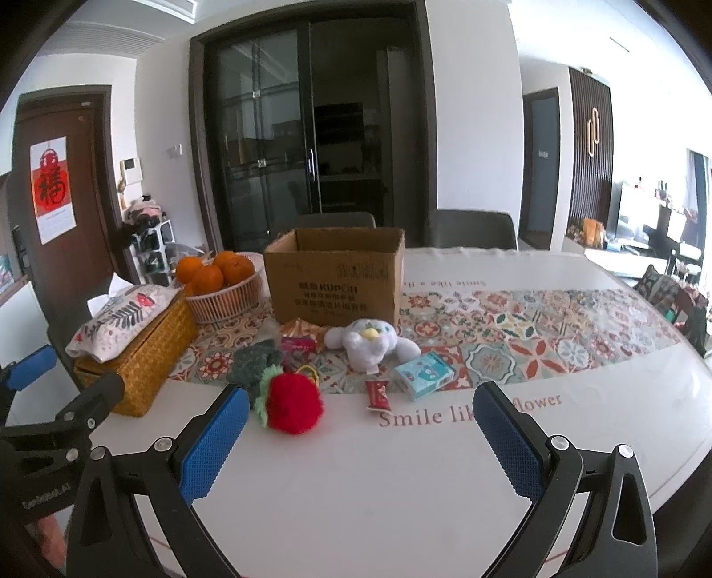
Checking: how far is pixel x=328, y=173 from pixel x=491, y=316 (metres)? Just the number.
1.55

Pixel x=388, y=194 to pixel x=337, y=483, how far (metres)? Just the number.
1.78

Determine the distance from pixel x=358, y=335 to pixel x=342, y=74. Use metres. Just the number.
1.80

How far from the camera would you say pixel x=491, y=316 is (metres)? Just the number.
0.51

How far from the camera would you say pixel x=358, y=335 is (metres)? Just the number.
0.37

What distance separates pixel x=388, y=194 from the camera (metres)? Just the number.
1.74

